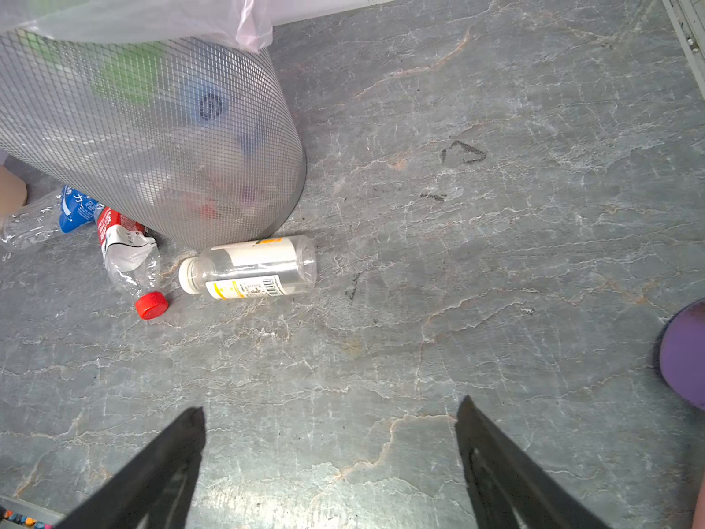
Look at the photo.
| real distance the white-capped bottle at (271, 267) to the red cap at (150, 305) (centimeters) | 16.9 |
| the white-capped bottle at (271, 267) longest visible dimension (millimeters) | 155 |
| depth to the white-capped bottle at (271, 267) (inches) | 11.7 |
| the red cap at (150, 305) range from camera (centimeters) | 35.2 |
